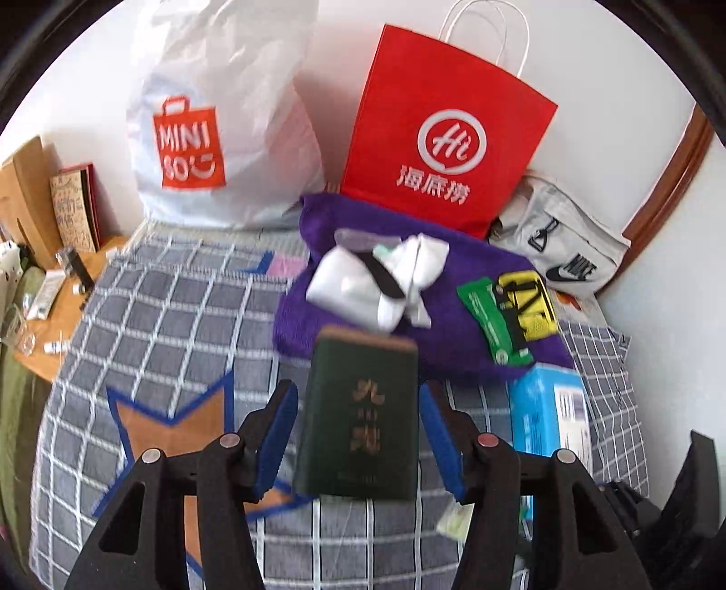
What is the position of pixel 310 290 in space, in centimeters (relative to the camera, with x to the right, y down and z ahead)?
(-4.0, -2.1, 22.9)

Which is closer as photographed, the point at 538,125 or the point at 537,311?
the point at 538,125

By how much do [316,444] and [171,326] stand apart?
18.3cm

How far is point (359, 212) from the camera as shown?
343 mm

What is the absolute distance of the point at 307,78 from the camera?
28.1 centimetres

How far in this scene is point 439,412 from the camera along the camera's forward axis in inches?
3.58

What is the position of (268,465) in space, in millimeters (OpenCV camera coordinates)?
(-28, 46, 74)

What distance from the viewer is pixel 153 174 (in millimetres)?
215

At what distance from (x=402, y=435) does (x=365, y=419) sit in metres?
0.027

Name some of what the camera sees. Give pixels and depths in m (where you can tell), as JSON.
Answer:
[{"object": "black strap", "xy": [386, 283], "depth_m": 0.233}, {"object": "purple towel", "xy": [453, 341], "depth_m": 0.295}, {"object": "red paper bag", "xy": [436, 136], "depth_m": 0.265}, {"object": "cluttered wooden bedside table", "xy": [67, 295]}, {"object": "grey Nike bag", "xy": [562, 245], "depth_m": 0.357}, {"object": "dark green box", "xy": [358, 436], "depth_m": 0.161}]

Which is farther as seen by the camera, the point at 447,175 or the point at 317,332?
the point at 447,175

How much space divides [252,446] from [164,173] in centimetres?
29.4

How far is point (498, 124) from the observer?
238mm

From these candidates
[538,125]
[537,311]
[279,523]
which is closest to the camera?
[279,523]

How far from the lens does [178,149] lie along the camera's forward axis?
188 millimetres

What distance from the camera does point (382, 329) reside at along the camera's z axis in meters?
0.227

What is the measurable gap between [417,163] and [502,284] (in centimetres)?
20.5

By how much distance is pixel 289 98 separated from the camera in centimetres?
19.1
